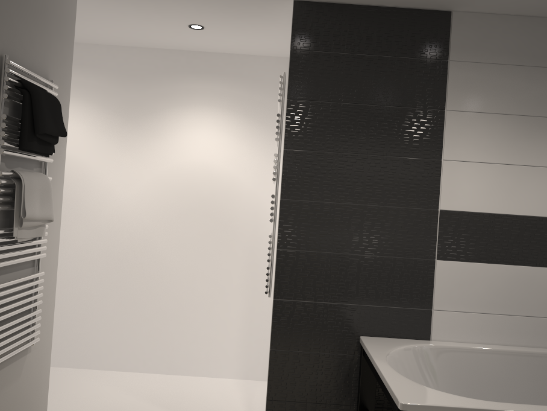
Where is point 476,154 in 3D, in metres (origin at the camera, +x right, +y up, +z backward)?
(1.14, 0.29, -2.97)

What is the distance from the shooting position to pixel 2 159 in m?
2.24

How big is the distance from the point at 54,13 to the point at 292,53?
1237 mm

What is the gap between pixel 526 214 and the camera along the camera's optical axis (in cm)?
297

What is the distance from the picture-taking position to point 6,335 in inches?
90.7

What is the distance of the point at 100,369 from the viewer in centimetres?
420

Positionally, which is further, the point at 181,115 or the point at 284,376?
the point at 181,115

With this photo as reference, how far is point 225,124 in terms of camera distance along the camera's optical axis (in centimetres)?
418

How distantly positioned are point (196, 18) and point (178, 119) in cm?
96

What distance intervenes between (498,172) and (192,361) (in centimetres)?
265

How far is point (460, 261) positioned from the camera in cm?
297

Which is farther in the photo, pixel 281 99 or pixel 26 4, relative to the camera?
pixel 281 99

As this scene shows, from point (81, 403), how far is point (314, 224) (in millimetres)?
1973

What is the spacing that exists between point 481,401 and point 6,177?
6.99ft

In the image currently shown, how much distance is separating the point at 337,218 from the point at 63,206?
2341 millimetres

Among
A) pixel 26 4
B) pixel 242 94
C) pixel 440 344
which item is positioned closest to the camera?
pixel 26 4

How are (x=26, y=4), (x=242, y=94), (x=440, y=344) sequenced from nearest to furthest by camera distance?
(x=26, y=4), (x=440, y=344), (x=242, y=94)

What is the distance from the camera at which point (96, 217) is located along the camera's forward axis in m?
4.20

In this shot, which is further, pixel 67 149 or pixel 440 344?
pixel 67 149

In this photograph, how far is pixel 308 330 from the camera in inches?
118

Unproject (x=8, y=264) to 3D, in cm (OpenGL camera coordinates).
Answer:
(-112, -25, -227)

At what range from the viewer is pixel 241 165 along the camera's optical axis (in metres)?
4.18

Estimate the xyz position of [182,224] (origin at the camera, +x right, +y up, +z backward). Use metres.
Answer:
(-0.71, -0.15, -4.19)
